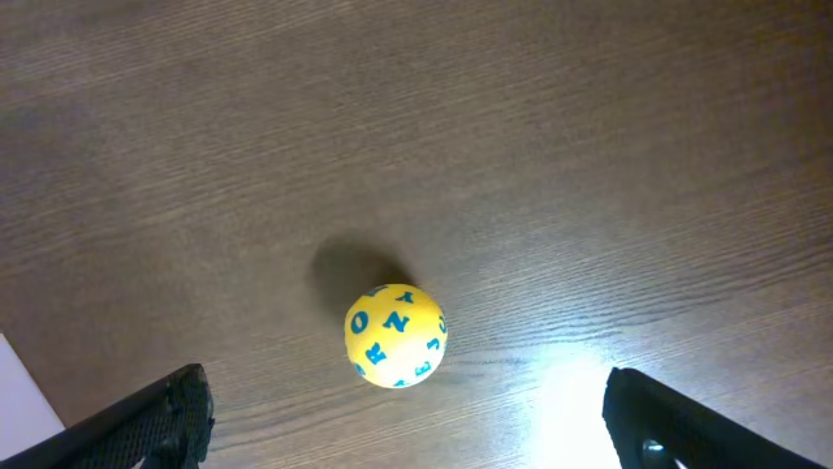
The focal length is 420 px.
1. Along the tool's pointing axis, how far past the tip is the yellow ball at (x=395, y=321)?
Something like 0.132 metres.
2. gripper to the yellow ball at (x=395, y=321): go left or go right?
left
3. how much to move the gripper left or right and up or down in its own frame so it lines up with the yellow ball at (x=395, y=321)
Move the gripper 0.011 metres to the left and 0.079 metres down.
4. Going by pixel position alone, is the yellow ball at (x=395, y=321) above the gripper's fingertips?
Yes.
